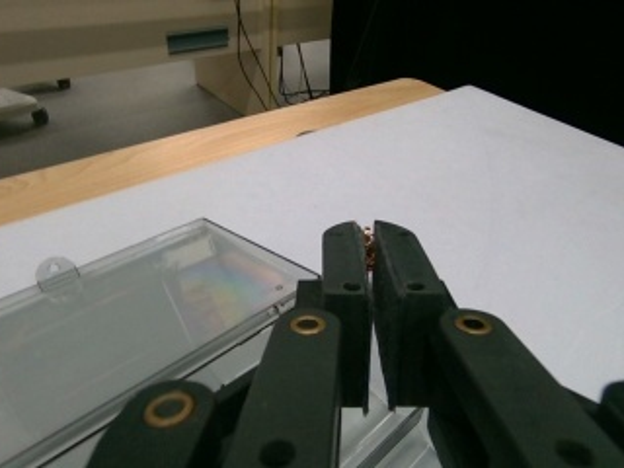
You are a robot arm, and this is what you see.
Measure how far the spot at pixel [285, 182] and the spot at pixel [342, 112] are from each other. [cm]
It's about 18.8 centimetres.
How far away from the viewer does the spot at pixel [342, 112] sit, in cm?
It's about 48.4 centimetres away.
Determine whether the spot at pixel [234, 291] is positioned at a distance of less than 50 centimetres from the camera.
Yes.
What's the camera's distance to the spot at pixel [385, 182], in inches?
Roughly 13.6 inches from the viewpoint.
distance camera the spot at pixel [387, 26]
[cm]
121.5 centimetres from the camera.
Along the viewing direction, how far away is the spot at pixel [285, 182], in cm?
Depth: 33.4 centimetres.
